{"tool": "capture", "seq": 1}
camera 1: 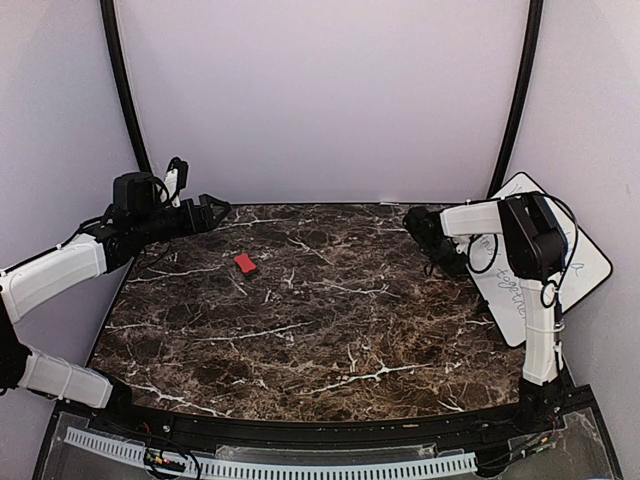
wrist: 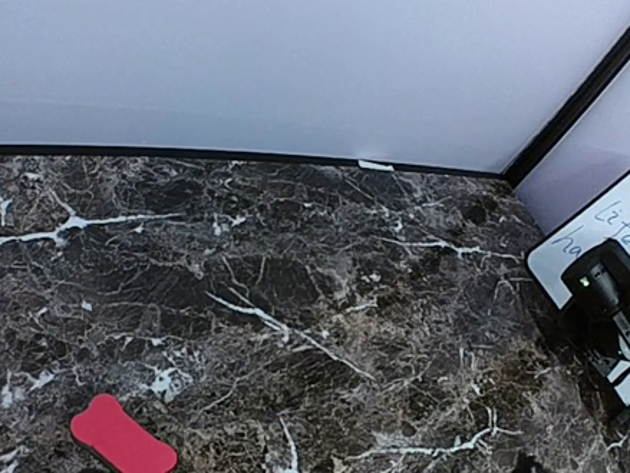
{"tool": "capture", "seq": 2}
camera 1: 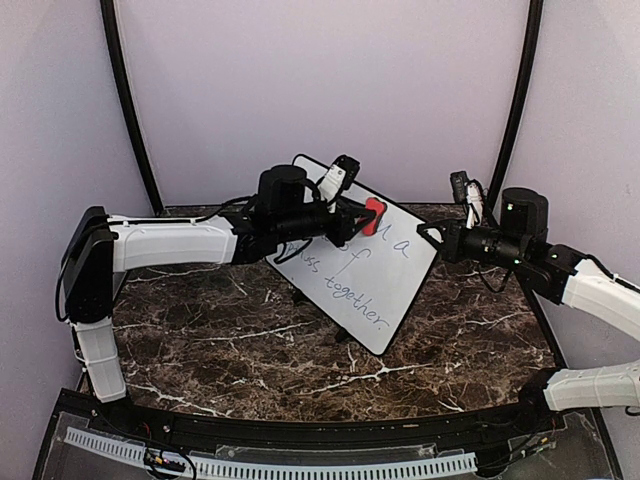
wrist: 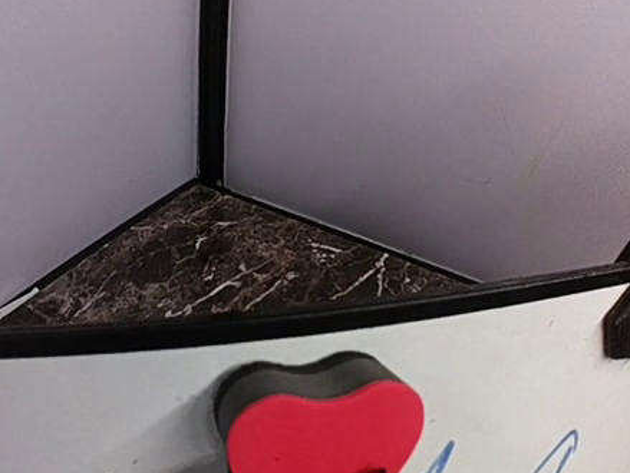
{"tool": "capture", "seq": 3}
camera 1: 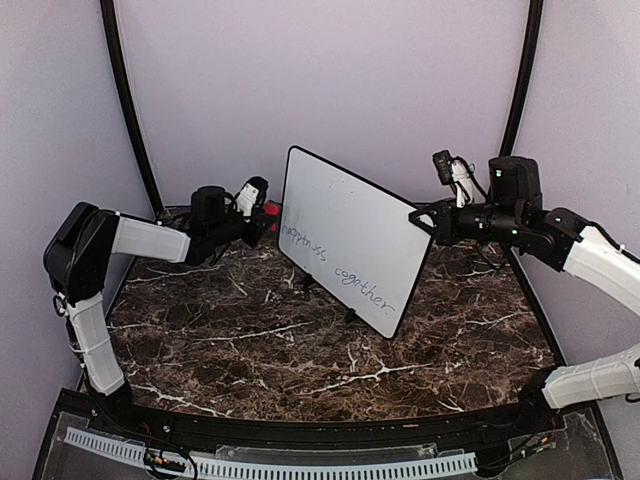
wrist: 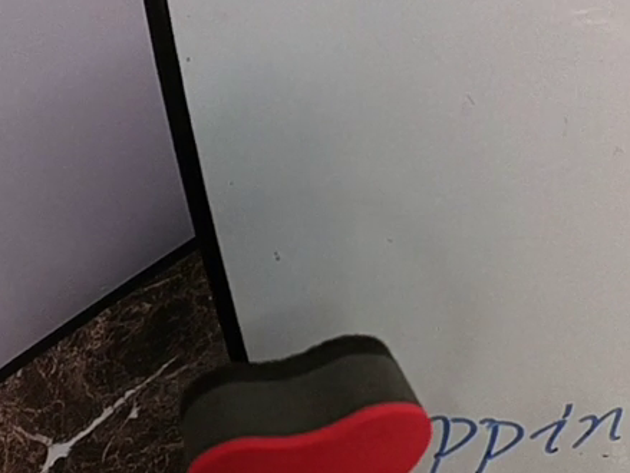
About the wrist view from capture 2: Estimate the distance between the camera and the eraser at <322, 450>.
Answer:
84 mm
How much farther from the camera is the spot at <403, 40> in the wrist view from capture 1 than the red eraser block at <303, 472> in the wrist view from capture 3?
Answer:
478 mm
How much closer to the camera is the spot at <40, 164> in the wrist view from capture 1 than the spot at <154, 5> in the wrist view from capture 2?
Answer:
132 mm
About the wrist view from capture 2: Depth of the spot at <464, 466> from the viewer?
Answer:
122 mm
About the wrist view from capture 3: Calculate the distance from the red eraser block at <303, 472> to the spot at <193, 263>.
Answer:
318 mm
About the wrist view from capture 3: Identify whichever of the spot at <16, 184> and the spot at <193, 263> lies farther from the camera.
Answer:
the spot at <193, 263>
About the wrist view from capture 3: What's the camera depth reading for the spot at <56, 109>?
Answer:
292 mm
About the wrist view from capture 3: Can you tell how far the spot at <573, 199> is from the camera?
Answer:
103 mm
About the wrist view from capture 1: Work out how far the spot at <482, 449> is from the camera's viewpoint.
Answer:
440 mm
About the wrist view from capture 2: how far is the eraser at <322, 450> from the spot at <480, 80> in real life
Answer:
525 mm
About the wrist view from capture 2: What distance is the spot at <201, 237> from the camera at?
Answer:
598 mm
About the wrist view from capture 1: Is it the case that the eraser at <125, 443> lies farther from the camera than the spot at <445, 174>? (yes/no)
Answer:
no
